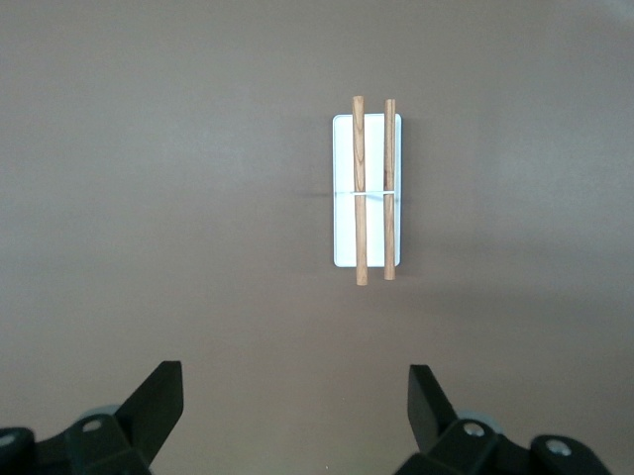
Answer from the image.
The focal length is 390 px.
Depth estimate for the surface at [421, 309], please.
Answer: 0.637m.
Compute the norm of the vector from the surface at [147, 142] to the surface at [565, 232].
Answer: 0.691m.
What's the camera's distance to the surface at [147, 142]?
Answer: 0.628m.
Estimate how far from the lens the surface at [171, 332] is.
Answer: 0.670m.
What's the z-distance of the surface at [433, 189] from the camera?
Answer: 0.611m.
